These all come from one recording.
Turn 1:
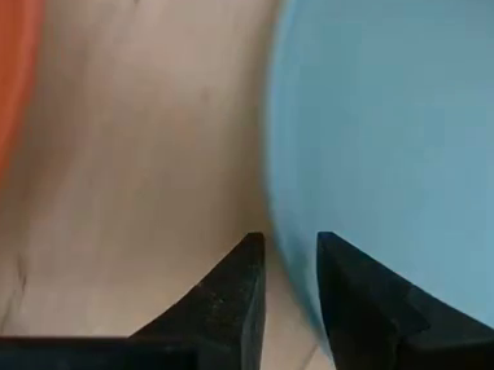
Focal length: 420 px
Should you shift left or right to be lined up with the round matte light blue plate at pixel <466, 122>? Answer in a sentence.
For alignment with the round matte light blue plate at pixel <466, 122>, the direction of travel is right.
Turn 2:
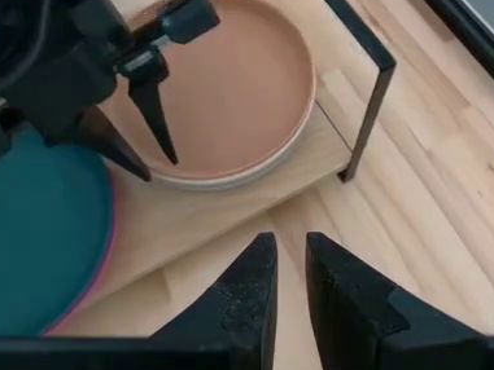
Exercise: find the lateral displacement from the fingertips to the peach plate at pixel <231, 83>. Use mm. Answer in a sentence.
Taken left-right from the claw, the peach plate at pixel <231, 83> is located 33 mm left.
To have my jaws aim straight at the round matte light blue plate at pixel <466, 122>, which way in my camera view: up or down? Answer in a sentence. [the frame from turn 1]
Seen from the hand camera, aiming at the round matte light blue plate at pixel <466, 122> calls for a shift up.
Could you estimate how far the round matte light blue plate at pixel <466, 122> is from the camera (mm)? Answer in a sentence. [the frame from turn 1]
Relative to the camera, the round matte light blue plate at pixel <466, 122> sits at a depth of 115 mm.
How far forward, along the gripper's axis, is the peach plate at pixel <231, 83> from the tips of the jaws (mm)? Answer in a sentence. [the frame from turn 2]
The approach-axis offset between the TCP and the peach plate at pixel <231, 83> is 284 mm.
